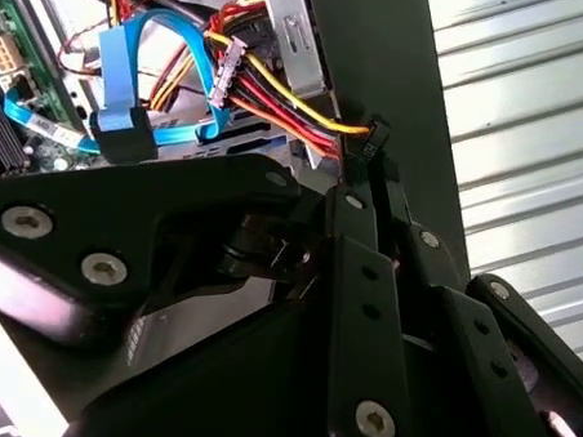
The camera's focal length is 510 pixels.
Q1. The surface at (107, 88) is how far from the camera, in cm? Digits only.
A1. 13.7

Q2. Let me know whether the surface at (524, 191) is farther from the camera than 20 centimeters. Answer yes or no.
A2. yes

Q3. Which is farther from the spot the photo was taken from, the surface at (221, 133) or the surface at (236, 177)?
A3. surface at (221, 133)

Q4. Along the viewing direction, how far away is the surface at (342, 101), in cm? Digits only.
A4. 16.6

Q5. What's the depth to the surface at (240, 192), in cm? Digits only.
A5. 10.3

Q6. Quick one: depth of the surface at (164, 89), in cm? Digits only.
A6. 25.9

